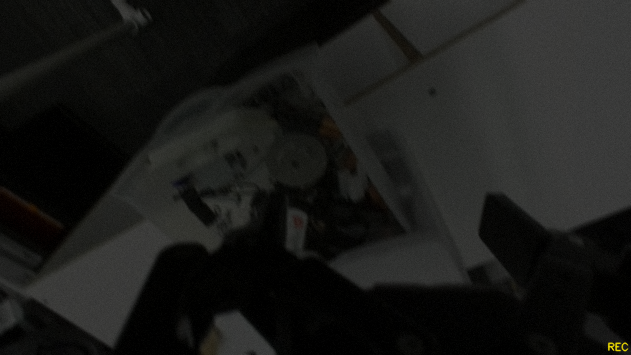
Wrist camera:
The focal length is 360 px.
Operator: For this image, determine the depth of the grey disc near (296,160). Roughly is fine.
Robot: 25 cm
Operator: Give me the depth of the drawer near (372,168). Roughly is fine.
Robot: 22 cm
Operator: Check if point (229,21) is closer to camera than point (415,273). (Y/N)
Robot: N
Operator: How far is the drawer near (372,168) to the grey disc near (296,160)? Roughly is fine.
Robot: 6 cm
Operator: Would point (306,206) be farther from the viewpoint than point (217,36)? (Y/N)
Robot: N
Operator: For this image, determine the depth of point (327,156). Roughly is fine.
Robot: 26 cm
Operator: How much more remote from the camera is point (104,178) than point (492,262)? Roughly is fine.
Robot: 69 cm
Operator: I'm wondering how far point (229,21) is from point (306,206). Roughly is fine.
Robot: 95 cm
